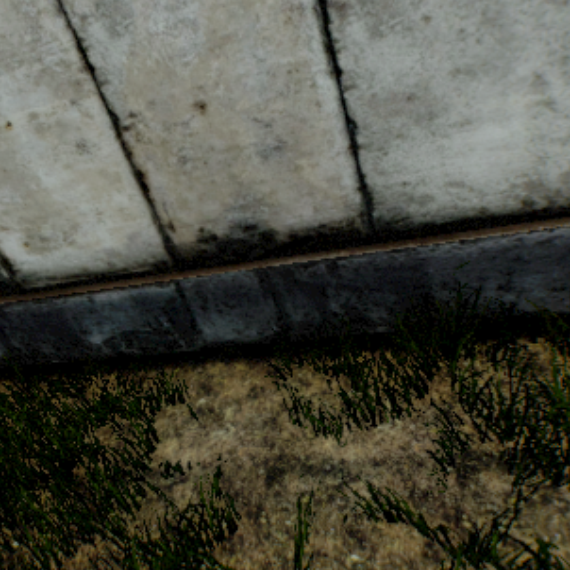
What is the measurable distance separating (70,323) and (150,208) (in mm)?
1238

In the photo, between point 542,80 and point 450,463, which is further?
point 450,463

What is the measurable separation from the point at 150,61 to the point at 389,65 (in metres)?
1.18

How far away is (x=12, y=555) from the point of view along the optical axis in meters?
3.53

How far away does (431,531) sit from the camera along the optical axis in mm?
2941

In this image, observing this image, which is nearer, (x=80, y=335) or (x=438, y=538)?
(x=438, y=538)

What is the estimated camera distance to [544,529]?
3.09 meters

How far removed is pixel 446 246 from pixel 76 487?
268cm

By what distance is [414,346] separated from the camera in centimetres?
366

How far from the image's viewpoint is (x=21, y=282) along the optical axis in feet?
13.3

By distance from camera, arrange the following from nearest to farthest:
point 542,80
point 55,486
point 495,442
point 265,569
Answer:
1. point 542,80
2. point 265,569
3. point 495,442
4. point 55,486

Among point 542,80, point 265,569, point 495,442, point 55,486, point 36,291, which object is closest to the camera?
point 542,80

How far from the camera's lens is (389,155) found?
321 centimetres

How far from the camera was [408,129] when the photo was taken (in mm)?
3103

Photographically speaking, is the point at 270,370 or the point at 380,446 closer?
the point at 380,446

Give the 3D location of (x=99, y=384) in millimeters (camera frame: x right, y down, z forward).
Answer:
(-1414, 740, 4475)

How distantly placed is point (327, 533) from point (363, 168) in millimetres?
1877

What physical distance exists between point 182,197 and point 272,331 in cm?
113

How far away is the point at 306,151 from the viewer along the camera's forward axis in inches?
127

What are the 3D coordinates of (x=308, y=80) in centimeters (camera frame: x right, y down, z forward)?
(11, -102, 296)

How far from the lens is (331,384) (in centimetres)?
397

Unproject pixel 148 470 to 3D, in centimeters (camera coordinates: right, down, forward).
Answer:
(-87, 114, 379)

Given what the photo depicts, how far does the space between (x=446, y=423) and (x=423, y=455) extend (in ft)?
0.79
